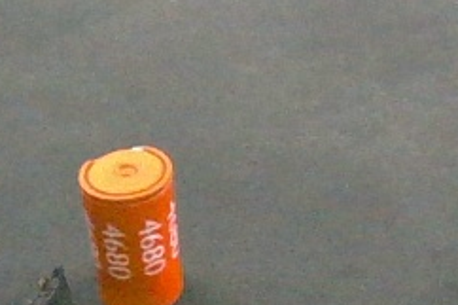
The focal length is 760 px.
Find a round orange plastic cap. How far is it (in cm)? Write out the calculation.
Pixel: (118, 175)
Edges: (80, 174), (171, 174)
Span in pixels = 171 − 80 = 91 px
Real span ≈ 4.4 cm
Depth = focal length × real span / span in pixels = 760 × 4.4 / 91 = 36.7 cm
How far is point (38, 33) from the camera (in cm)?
71.8
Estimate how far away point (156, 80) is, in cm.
63.9
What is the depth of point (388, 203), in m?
0.492
